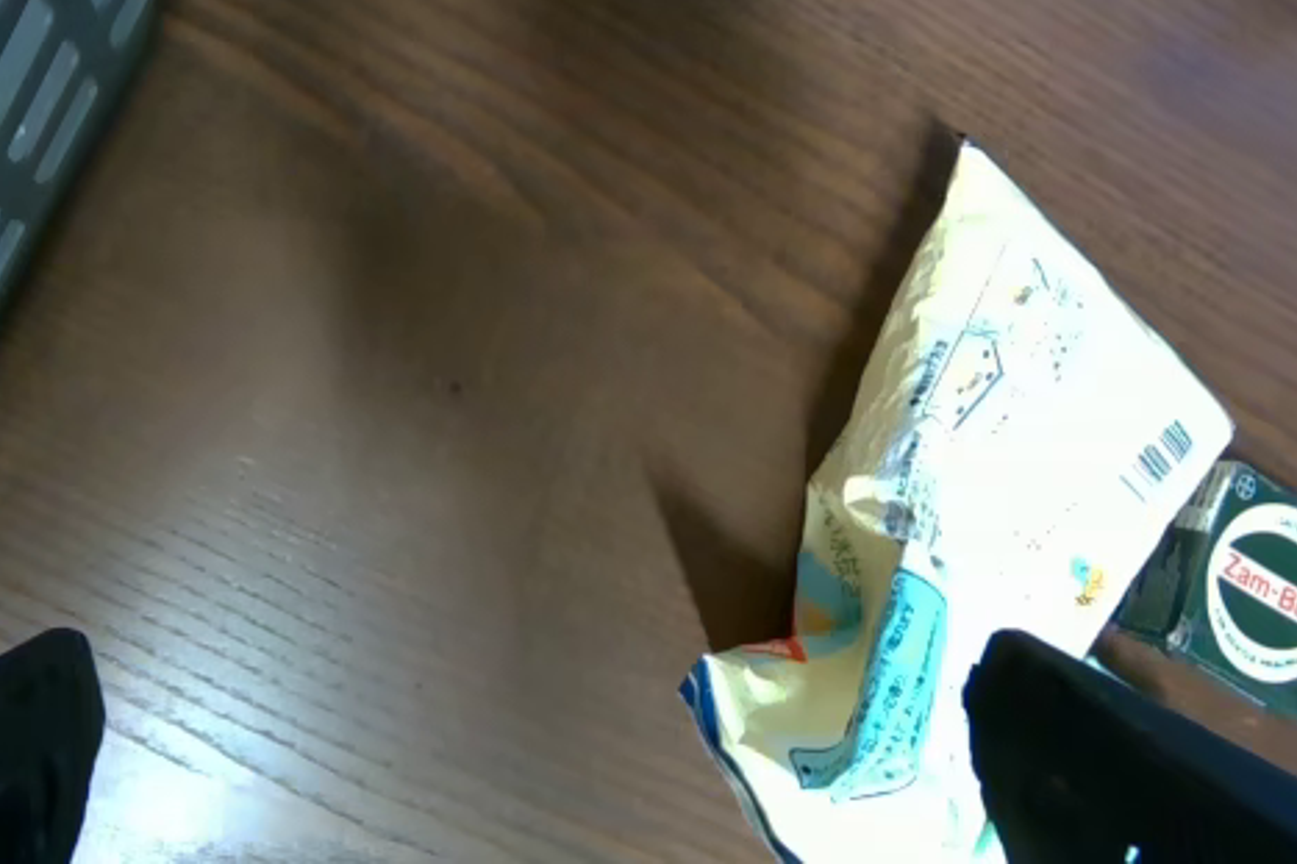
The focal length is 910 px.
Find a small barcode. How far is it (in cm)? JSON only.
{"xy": [1170, 448], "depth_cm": 26.5}
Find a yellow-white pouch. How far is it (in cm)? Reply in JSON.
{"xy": [1034, 437], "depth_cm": 24.9}
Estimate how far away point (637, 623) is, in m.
0.273
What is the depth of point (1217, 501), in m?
0.280
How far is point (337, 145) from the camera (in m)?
0.266
